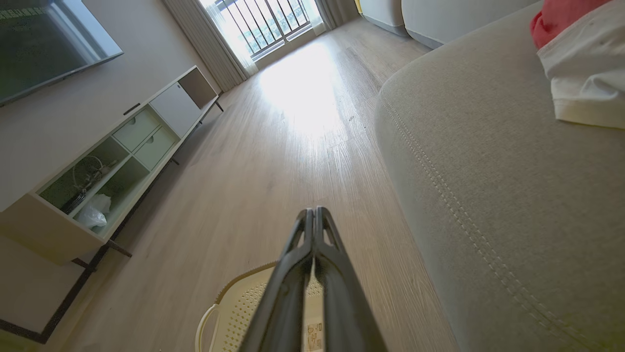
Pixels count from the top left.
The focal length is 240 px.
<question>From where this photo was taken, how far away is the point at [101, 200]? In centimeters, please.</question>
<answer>125.2 cm</answer>
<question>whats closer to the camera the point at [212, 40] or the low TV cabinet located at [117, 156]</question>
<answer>The low TV cabinet located at [117, 156]</answer>
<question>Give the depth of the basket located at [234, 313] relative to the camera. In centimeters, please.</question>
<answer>51.9 cm</answer>
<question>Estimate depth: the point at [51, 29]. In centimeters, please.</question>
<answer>147.6 cm</answer>
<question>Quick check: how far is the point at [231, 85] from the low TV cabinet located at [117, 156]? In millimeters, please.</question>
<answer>2400 mm</answer>
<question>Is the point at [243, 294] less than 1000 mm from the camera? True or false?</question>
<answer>True</answer>
